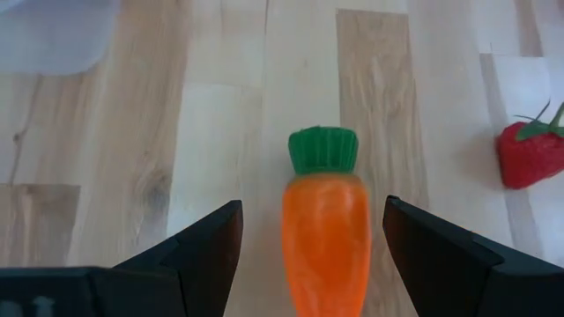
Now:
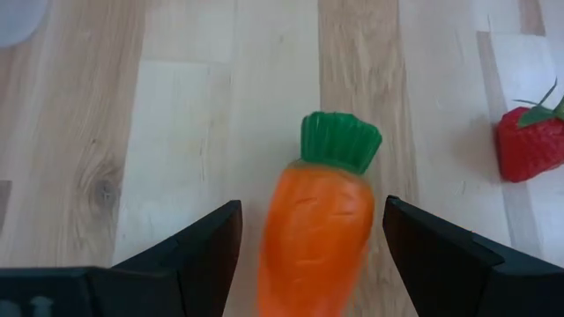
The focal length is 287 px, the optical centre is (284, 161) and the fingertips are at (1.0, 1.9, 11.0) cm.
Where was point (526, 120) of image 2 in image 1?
[524, 133]
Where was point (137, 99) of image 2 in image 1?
[182, 117]
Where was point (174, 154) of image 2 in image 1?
[213, 164]
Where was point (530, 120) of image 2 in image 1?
[528, 134]
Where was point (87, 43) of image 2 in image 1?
[140, 69]
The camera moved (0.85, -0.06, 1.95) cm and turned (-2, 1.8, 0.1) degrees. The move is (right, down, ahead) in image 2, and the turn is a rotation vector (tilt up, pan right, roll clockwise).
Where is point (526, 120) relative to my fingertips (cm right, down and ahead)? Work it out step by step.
Same point in image 1: (524, 133)
Lens distortion: small
Without the rotation = (524, 133) rotated by (2, -1.8, -0.1) degrees = (510, 123)
Parallax in x = 510 − 526 = -16 px
Pixels from centre = 510 − 284 = 226 px
Depth = (focal length × move right − pixels from centre × move ahead) ÷ parallax = (287 × 0.85 − 226 × 1.95) ÷ (-16) = (243.95 − 440.7) ÷ (-16) = -196.75 ÷ (-16) = 12.3 cm
Right of the camera = (x − centre x) × depth ÷ focal length = (526 − 284) × 12.3 ÷ 287 = 10.4 cm
Down from the camera = (y − centre y) × depth ÷ focal length = (120 − 161) × 12.3 ÷ 287 = -1.8 cm
Offset = (right, down, depth) − fingertips = (10.4, -1.8, 12.3) − (1.0, 1.9, 11.0) = (9.4, -3.7, 1.3) cm
If I closed now, would that point be between the fingertips? no
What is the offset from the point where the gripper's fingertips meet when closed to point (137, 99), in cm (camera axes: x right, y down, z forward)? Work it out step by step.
Same point in image 1: (182, 117)
Lens distortion: small
Without the rotation = (182, 117) rotated by (2, -1.8, -0.1) degrees = (171, 106)
Parallax in x = 171 − 137 = 34 px
Pixels from centre = 171 − 284 = -113 px
Depth = (focal length × move right − pixels from centre × move ahead) ÷ parallax = (287 × 0.85 − (-113) × 1.95) ÷ 34 = (243.95 − (-220.35)) ÷ 34 = 464.3 ÷ 34 = 13.7 cm
Right of the camera = (x − centre x) × depth ÷ focal length = (137 − 284) × 13.7 ÷ 287 = -7.0 cm
Down from the camera = (y − centre y) × depth ÷ focal length = (99 − 161) × 13.7 ÷ 287 = -3.0 cm
Offset = (right, down, depth) − fingertips = (-7.0, -3.0, 13.7) − (1.0, 1.9, 11.0) = (-8.0, -4.9, 2.7) cm
If I closed now, would that point be between the fingertips? no
